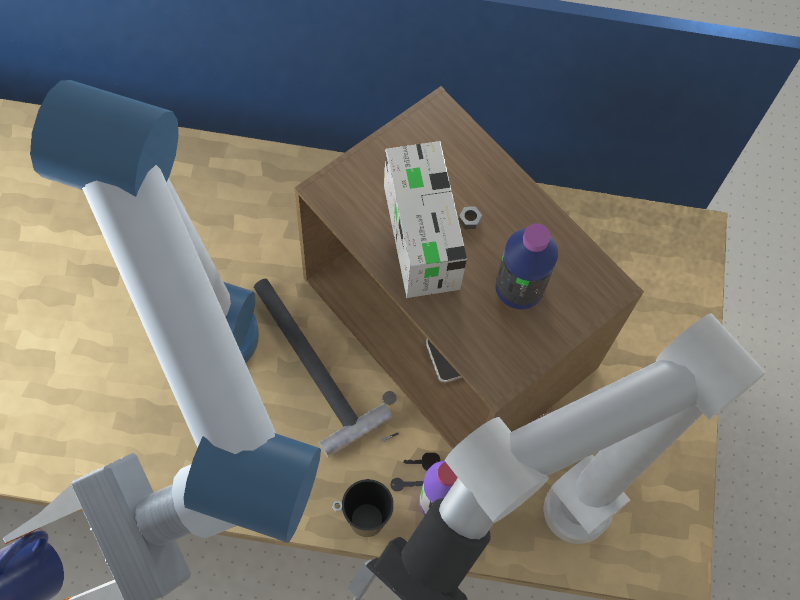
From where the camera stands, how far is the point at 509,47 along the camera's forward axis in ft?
5.356

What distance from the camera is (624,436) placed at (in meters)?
1.090

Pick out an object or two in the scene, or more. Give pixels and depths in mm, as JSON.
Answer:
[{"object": "box", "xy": [424, 219], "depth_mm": 1319}, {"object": "key", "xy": [425, 460], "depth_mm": 1588}]

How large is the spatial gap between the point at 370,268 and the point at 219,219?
42.8 centimetres

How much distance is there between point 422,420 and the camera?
1.615m

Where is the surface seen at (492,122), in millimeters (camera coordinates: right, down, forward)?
(153, -294, 1821)

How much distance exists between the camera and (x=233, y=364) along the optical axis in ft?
3.322

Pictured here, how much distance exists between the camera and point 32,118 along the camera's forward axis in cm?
179.3

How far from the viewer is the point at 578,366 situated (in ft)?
4.937

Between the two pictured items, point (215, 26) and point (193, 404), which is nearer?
point (193, 404)

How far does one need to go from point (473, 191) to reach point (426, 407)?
13.78 inches

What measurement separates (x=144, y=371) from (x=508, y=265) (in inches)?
24.48

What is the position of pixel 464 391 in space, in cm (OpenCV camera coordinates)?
(9.5, 13.5, 162.7)

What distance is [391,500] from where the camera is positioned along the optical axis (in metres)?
1.471

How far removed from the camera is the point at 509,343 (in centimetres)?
136.1

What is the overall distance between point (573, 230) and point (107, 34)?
33.13 inches

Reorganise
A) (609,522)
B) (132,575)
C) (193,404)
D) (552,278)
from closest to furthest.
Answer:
1. (193,404)
2. (132,575)
3. (552,278)
4. (609,522)

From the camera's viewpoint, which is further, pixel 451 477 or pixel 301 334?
pixel 301 334
